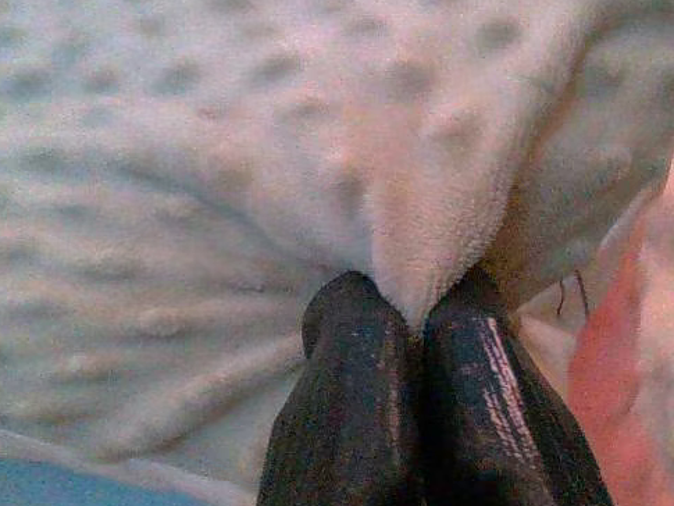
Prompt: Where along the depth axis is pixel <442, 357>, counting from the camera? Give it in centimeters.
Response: 6.9 centimetres.

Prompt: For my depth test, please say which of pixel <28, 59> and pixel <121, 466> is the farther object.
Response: Pixel <28, 59>.

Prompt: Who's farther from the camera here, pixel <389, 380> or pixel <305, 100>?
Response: Pixel <305, 100>.

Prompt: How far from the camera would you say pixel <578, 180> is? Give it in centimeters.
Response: 9.8 centimetres.

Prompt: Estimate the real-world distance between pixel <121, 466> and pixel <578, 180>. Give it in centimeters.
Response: 10.3 centimetres.

